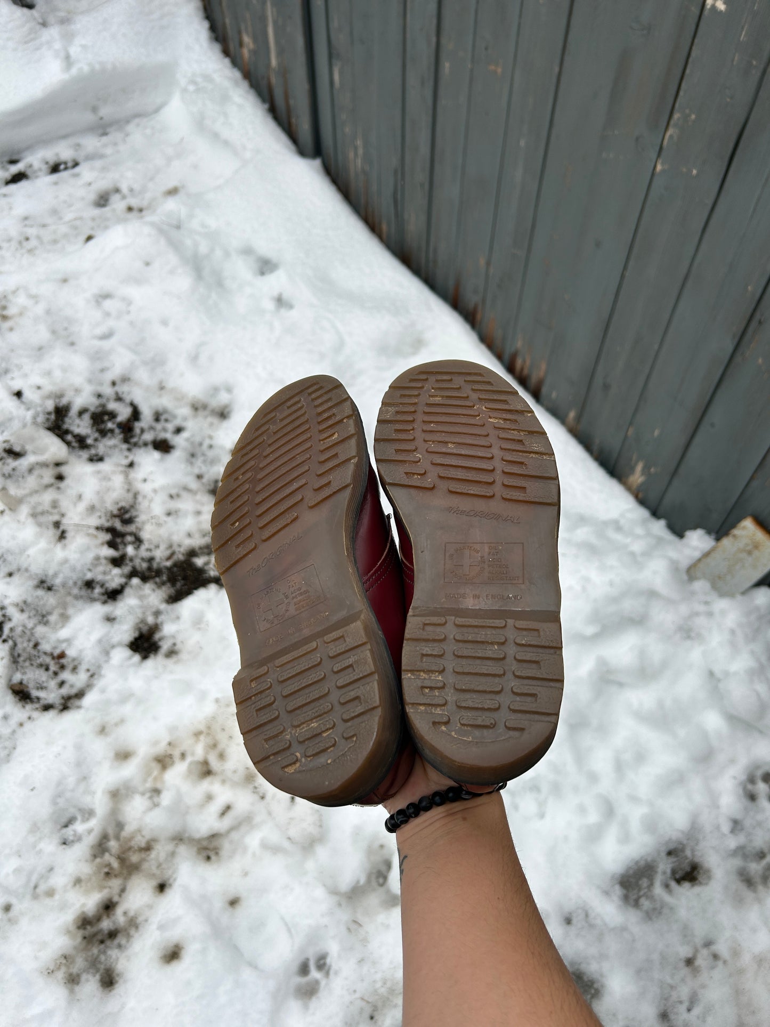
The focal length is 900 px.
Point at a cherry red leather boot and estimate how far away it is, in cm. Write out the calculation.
Pixel: (313, 601)
Opposite edges: (289, 385), (335, 804)
Apparent span = sqrt((335 - 289)^2 + (804 - 385)^2) = 422 px
Actual span: about 24.3 cm
Depth = focal length * actual span / apparent span = 900 * 24.3 / 422 = 51.8 cm
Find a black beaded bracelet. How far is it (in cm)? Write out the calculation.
Pixel: (432, 802)
Opposite edges: (385, 822), (506, 781)
Apparent span = sqrt((506 - 385)^2 + (822 - 781)^2) = 128 px
Actual span: about 7.2 cm
Depth = focal length * actual span / apparent span = 900 * 7.2 / 128 = 50.6 cm
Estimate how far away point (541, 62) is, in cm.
61.9
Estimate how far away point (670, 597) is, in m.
0.688
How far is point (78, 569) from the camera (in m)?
0.711
